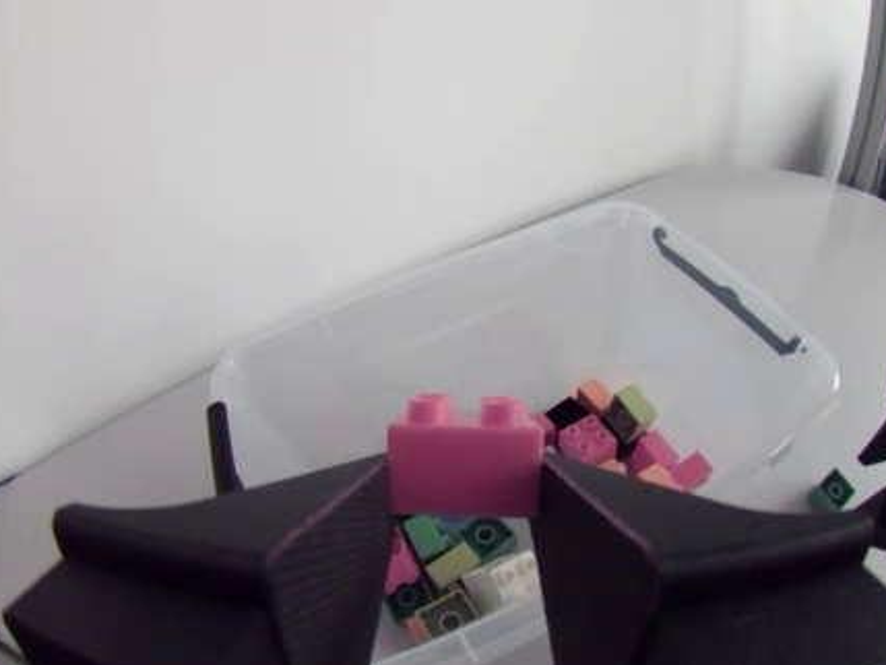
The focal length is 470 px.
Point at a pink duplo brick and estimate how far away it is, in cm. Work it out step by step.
Pixel: (465, 449)
Edge pixels: (388, 451), (542, 460)
Size in pixels = sqrt((542 - 388)**2 + (460 - 451)**2) = 154 px
Physical size ~ 3.3 cm
Distance from the camera = focal length * physical size / size in pixels = 470 * 3.3 / 154 = 10.1 cm
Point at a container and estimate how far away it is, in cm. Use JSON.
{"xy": [742, 312], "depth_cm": 23.2}
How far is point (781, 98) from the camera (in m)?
0.752
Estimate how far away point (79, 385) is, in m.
0.410
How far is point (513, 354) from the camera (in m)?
0.319
